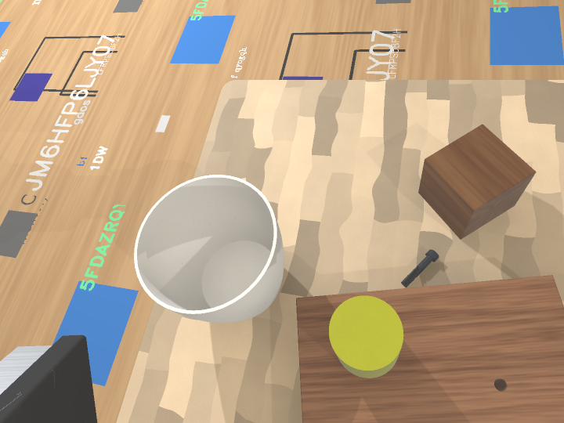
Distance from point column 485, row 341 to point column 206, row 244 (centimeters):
18.0
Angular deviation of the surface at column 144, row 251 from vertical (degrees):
2
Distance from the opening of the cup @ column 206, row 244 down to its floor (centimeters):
6.9
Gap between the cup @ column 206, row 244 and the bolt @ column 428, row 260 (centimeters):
7.6
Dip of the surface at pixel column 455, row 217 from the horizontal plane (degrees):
90
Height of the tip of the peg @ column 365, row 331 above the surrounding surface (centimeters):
3.7
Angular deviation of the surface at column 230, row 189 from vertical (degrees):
4
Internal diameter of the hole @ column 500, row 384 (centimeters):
0.6
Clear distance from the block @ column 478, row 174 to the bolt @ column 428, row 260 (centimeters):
2.0
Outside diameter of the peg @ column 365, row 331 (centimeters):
3.5
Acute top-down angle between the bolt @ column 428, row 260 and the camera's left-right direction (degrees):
42
